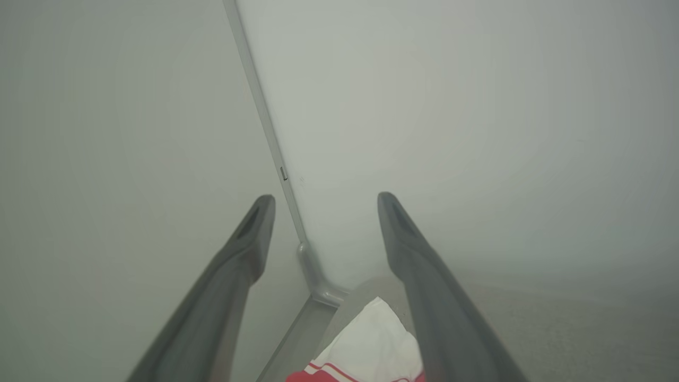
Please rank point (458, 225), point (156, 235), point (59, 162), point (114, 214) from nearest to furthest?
point (59, 162), point (114, 214), point (156, 235), point (458, 225)

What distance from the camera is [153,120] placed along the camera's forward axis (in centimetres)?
38.2

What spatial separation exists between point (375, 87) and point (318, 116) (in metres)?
0.15

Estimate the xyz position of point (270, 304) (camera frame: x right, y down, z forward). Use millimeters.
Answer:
(-162, 291, 608)

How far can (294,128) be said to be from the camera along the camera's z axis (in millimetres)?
625

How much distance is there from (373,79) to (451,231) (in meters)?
0.34

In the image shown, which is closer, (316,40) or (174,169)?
(174,169)

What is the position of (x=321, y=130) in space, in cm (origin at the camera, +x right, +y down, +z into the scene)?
(-4.0, -11.6, 59.0)

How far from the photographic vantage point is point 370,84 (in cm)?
48.5

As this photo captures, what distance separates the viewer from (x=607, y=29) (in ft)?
0.99

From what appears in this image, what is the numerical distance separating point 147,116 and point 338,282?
646 mm

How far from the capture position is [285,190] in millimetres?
613

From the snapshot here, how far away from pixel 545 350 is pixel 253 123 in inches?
22.20

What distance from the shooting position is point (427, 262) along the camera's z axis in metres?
0.07

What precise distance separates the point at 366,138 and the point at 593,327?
43.7 centimetres

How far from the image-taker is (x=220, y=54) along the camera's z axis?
1.513 ft

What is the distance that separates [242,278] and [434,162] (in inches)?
18.66

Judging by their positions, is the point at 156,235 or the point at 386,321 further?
the point at 156,235

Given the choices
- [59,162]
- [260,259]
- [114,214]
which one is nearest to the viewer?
[260,259]

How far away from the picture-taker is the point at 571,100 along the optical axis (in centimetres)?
35.3

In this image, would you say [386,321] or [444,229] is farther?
[444,229]

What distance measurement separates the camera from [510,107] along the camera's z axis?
394 millimetres

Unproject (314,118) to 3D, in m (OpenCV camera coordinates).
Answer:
(-0.055, -0.142, 0.583)
